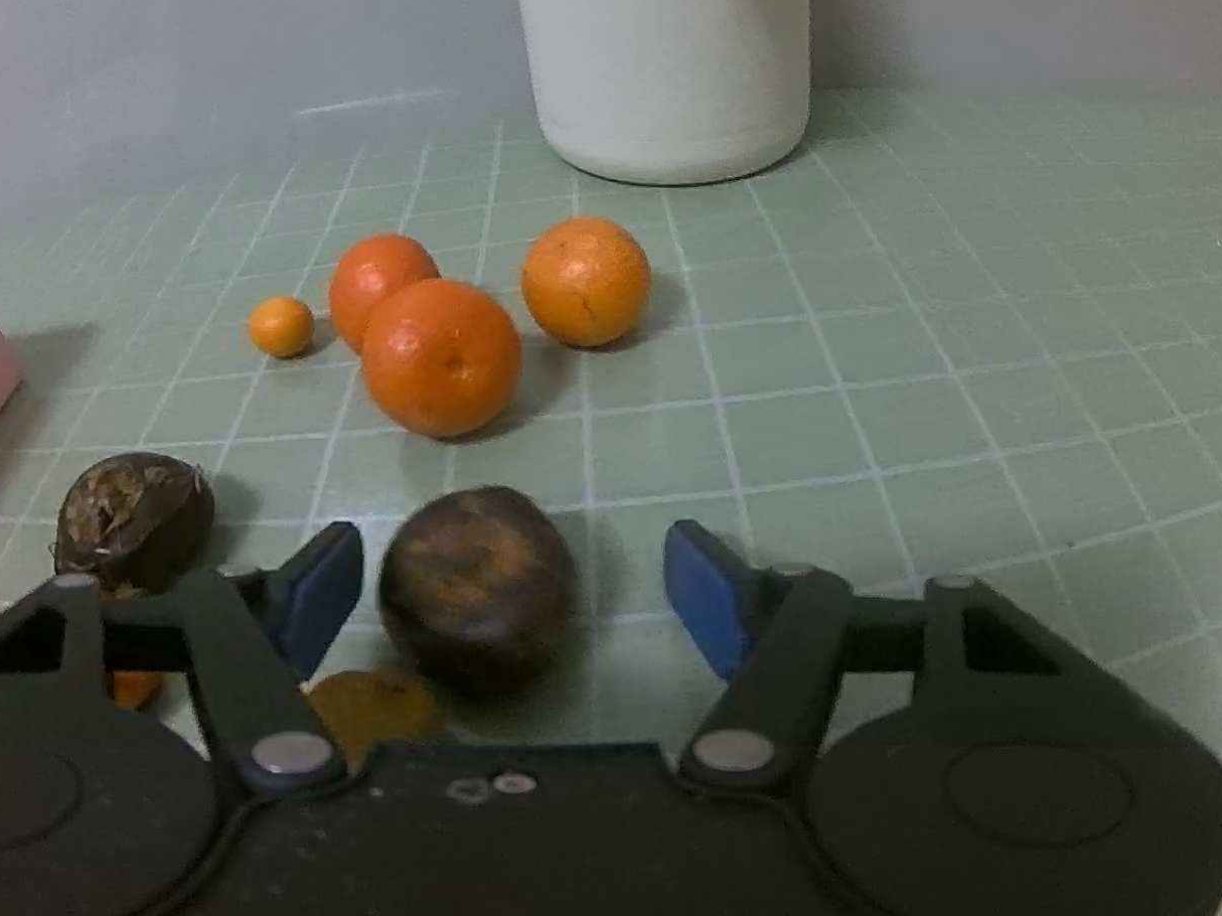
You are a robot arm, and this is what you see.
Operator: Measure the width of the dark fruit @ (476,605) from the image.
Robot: I'd estimate 1.6 inches.
